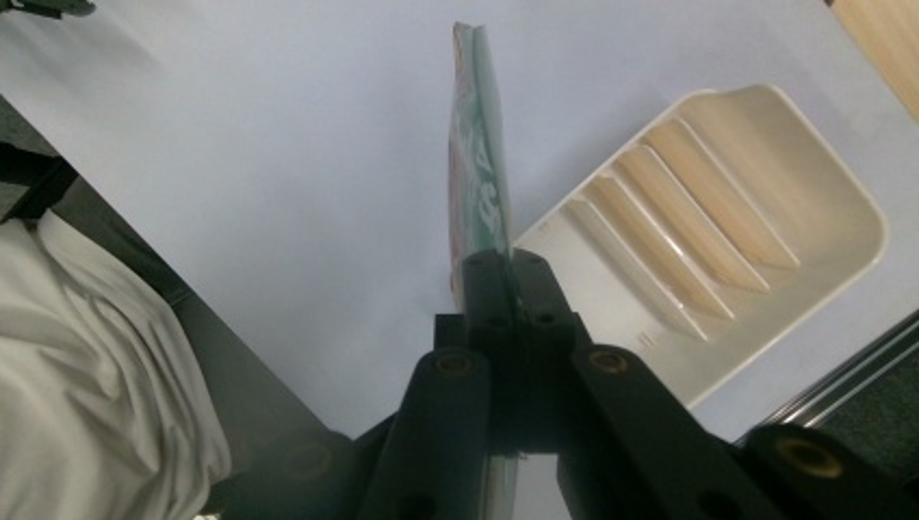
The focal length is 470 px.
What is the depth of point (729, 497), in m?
0.048
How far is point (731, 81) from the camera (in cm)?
34.1
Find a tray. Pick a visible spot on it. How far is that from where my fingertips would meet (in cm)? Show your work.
Where the fingertips would meet: pixel (496, 287), depth ≈ 11.2 cm
Tray: pixel (824, 206), depth ≈ 29.4 cm
Ahead = object depth − fingertip depth = 29.4 − 11.2 = 18.2 cm
Right of the fingertips ≈ 22.1 cm
Down from the fingertips ≈ -4.0 cm
Straight-line distance = √(ahead² + right² + down²) = √(18.2² + 22.1² + (-4.0)²) = 28.9 cm
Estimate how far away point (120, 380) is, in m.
0.452
